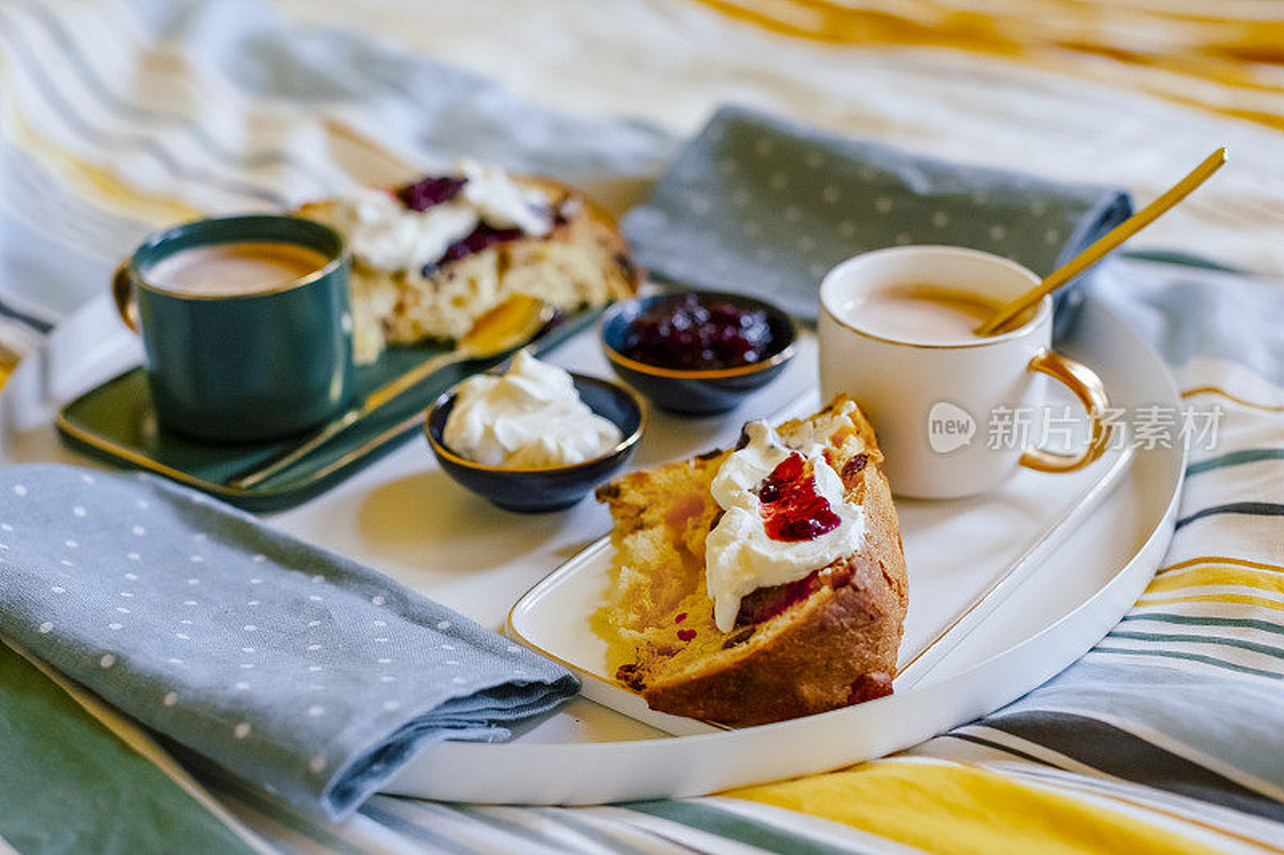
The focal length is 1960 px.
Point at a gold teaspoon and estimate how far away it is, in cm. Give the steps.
Location: (1103, 247)
Opposite edges: (978, 334), (1225, 154)
Size in pixels = √((1225 − 978)² + (334 − 154)²) = 306 px
Real size ≈ 9.9 cm
Depth = focal length × real size ÷ size in pixels = 1960 × 9.9 ÷ 306 = 63.4 cm
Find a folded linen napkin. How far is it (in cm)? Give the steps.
Location: (841, 209)
Opposite edges: (634, 209), (1130, 209)
Size in pixels = 1130 − 634 = 496 px
Real size ≈ 20.1 cm
Depth = focal length × real size ÷ size in pixels = 1960 × 20.1 ÷ 496 = 79.4 cm
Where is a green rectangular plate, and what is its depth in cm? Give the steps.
Location: (215, 464)
Opposite edges: (71, 445), (596, 315)
Size in pixels = √((596 − 71)² + (445 − 315)²) = 541 px
Real size ≈ 18.8 cm
Depth = focal length × real size ÷ size in pixels = 1960 × 18.8 ÷ 541 = 68.1 cm
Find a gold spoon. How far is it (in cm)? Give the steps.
Location: (472, 345)
Opposite edges: (231, 486), (546, 303)
Size in pixels = √((546 − 231)² + (486 − 303)²) = 364 px
Real size ≈ 13.8 cm
Depth = focal length × real size ÷ size in pixels = 1960 × 13.8 ÷ 364 = 74.3 cm
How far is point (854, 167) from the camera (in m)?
0.798
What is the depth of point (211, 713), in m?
0.544
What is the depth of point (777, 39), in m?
1.055
